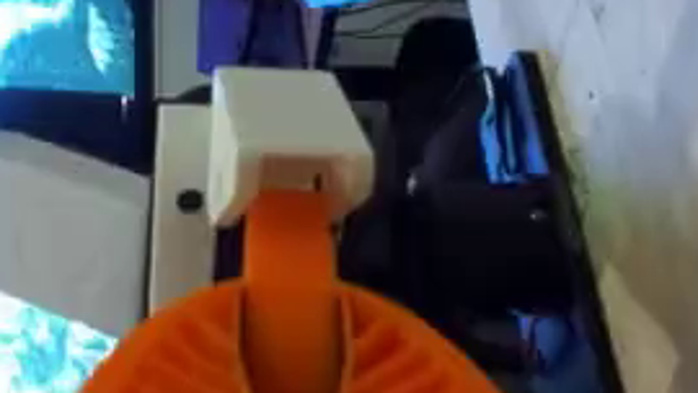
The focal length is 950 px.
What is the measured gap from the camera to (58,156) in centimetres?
30.7

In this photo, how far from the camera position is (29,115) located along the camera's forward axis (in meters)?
0.321

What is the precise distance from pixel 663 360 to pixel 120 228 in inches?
7.37

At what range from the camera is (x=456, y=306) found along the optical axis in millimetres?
377

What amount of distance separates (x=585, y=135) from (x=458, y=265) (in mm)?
69

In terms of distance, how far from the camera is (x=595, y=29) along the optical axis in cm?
36.1

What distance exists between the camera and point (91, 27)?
174.2cm

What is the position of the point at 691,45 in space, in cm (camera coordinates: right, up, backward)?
(10.4, 4.6, -30.4)

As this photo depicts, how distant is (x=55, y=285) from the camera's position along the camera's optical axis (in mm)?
294

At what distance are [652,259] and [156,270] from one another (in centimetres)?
17.0

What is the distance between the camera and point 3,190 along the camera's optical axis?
297 millimetres

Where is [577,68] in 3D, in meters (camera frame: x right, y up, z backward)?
(0.087, 0.049, -0.376)

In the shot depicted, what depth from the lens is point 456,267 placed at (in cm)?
37.0

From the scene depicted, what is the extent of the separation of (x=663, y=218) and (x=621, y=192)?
27 millimetres

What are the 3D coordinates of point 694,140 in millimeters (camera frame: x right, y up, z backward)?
(106, 17, -305)

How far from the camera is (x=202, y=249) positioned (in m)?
0.272
